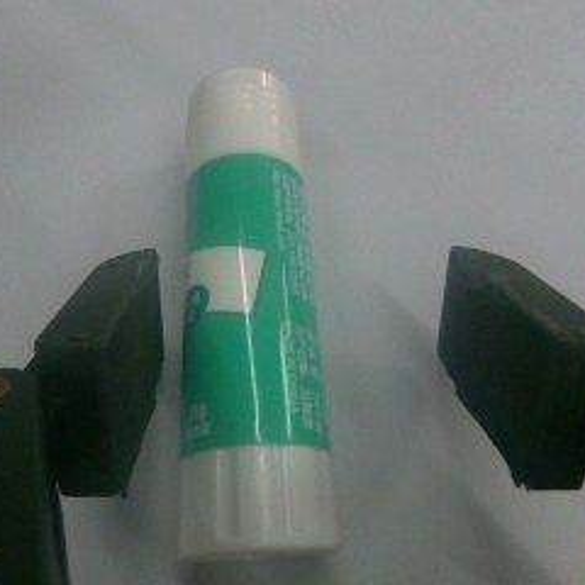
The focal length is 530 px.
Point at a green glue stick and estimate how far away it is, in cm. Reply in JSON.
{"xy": [257, 500], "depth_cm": 7.3}
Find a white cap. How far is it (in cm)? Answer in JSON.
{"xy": [242, 118], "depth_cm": 10.8}
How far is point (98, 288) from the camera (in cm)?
8.1
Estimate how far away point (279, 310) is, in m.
0.088
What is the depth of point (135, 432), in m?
0.079
